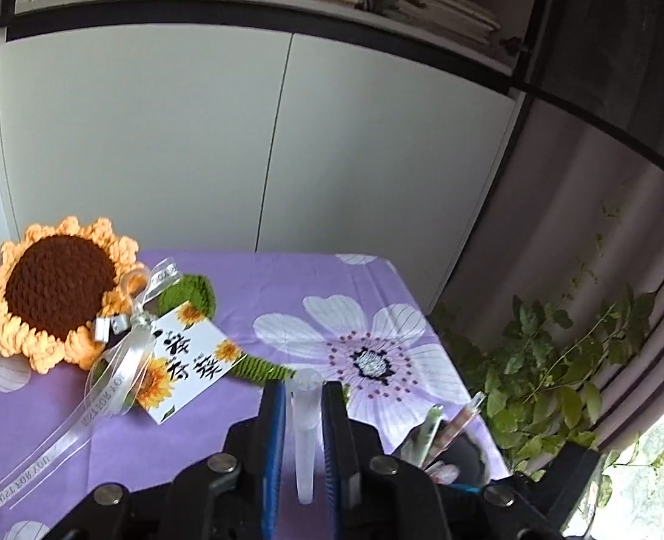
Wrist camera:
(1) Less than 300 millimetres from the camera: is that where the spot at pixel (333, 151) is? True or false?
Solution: false
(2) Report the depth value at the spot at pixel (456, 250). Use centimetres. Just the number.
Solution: 96.0
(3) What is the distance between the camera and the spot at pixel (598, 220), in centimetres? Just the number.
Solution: 61.7
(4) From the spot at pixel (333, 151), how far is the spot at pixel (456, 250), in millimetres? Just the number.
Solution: 461
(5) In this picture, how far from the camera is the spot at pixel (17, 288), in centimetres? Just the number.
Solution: 27.3
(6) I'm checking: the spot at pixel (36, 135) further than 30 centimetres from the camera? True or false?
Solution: true
